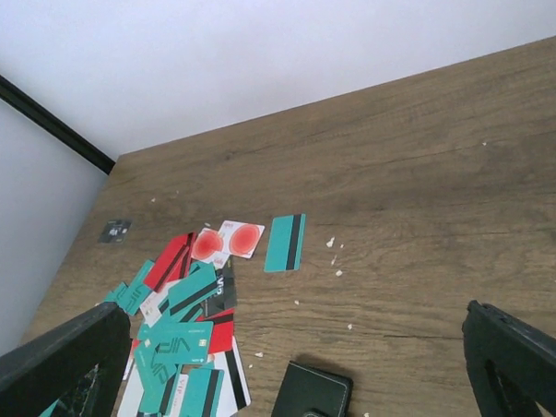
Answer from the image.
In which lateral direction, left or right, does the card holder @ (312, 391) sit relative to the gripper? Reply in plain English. With respect to the fingers, the card holder is located on the right.
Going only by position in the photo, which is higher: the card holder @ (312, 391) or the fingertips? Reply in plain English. The fingertips are higher in the photo.
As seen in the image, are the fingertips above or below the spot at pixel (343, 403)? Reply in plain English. In the image, the fingertips are above the spot at pixel (343, 403).
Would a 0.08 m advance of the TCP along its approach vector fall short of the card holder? Yes
